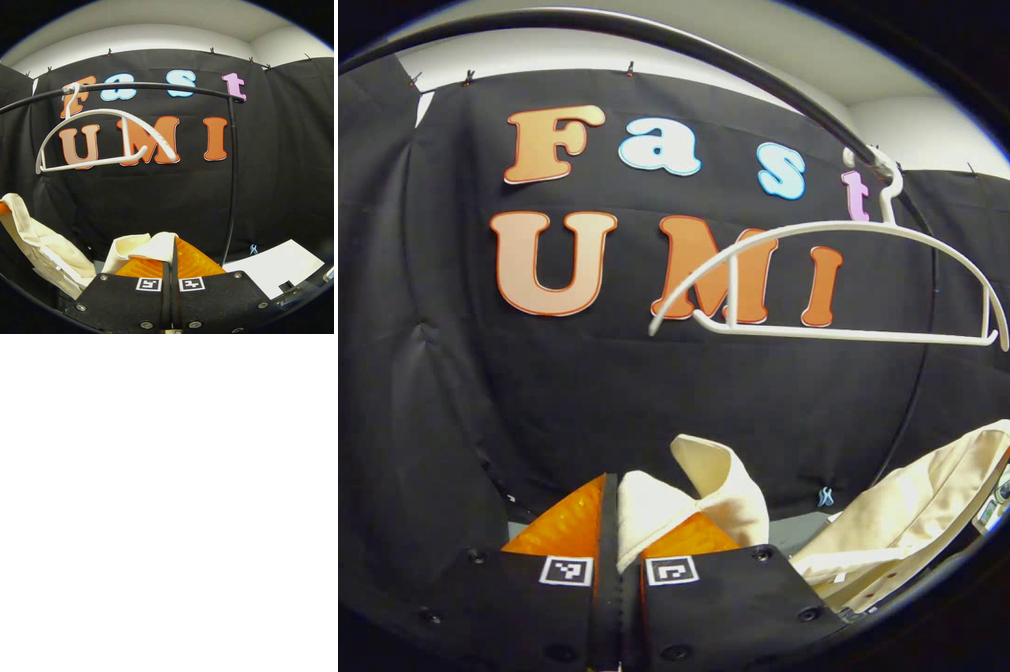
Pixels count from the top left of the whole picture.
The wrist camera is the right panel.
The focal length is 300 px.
The range from the camera to the spot at pixel 679,269 is 73.8cm.
The range from the camera to the spot at pixel 855,376 is 95.8cm.
The range from the camera to the spot at pixel 662,130 is 64.5cm.
